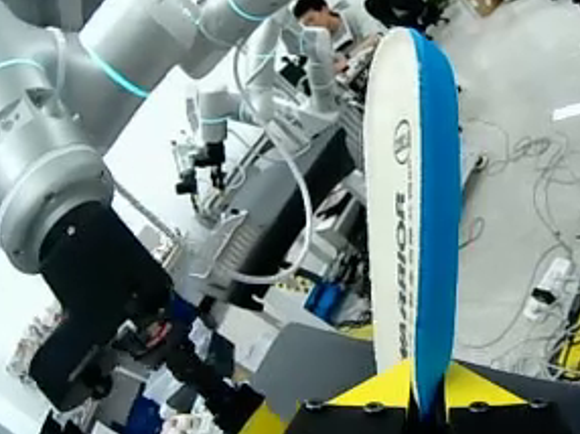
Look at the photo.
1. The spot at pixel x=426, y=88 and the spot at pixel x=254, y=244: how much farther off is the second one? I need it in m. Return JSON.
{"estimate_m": 1.2}
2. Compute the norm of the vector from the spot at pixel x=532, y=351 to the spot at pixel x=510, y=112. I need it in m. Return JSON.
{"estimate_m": 1.5}
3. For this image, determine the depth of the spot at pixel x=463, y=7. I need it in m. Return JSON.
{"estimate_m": 4.3}
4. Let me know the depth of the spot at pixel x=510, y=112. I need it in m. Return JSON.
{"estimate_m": 2.1}
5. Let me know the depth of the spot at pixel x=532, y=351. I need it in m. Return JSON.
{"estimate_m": 1.1}
